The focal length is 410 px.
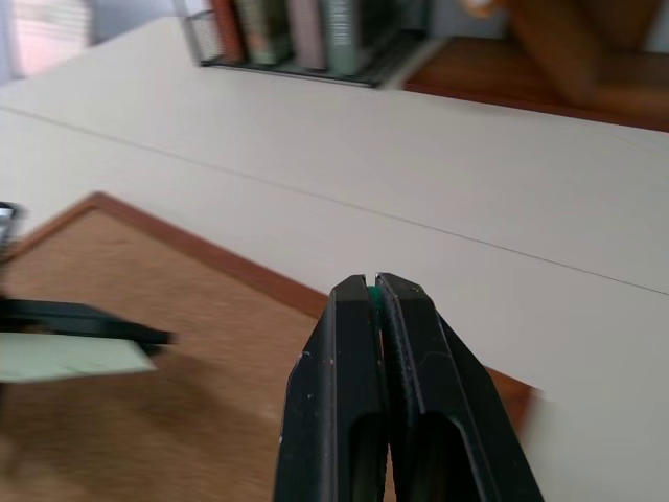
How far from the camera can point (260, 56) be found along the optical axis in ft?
1.941

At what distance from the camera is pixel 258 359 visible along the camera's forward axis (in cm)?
24.6

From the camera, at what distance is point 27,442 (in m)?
0.226

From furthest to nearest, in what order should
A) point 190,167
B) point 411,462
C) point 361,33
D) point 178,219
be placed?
point 361,33 → point 190,167 → point 178,219 → point 411,462

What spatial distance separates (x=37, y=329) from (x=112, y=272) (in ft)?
0.422

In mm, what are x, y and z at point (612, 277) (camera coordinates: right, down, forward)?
(188, 18, 270)

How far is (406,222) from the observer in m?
0.335

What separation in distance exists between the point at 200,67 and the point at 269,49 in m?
0.135

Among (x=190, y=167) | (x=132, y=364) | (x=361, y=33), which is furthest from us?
(x=361, y=33)

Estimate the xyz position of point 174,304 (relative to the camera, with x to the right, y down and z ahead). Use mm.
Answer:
(-107, 37, 286)

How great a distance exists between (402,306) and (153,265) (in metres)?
0.284

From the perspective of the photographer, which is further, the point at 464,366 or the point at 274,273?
the point at 274,273

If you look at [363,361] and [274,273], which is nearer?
[363,361]

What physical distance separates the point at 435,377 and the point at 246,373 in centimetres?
19.6

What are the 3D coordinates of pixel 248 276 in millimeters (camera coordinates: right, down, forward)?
(-57, 18, 296)

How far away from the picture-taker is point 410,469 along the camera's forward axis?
0.062 metres

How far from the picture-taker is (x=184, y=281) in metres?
0.300

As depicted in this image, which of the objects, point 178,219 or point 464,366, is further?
point 178,219

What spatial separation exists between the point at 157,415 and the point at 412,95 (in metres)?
0.424

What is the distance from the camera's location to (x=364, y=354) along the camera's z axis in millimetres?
66

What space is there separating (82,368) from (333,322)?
0.506 ft

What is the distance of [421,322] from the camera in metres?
0.072

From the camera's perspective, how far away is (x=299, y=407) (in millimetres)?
62
